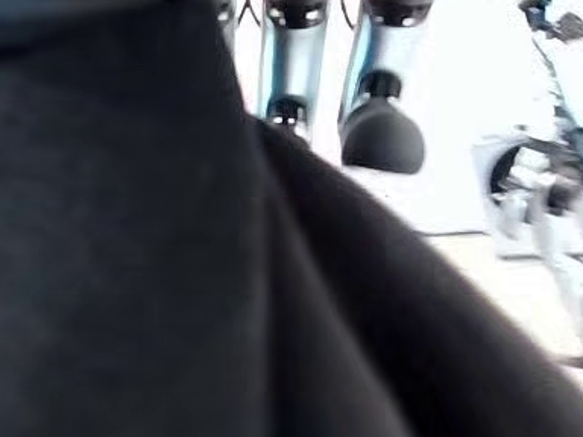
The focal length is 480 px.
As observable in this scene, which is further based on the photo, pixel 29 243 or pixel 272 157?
pixel 272 157

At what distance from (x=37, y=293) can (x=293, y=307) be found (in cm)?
4.0

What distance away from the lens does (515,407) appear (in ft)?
0.284

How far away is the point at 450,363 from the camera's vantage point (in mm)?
89

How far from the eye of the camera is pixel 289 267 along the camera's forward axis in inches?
3.23

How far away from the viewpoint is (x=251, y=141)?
0.086 metres

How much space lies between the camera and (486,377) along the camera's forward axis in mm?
88

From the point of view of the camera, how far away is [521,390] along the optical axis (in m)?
0.088

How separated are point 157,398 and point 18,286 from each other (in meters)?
0.025

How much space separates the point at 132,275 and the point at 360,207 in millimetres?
48

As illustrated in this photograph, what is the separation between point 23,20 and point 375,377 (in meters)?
0.083

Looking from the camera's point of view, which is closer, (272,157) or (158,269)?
(158,269)

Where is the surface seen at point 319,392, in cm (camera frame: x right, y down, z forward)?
(0.4, 2.6, 7.4)

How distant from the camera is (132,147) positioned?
0.077 meters

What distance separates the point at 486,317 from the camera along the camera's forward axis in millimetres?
94

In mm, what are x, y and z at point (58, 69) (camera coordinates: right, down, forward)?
(-42, -27, 81)

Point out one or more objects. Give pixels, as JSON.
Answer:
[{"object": "black cloth", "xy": [135, 323]}]
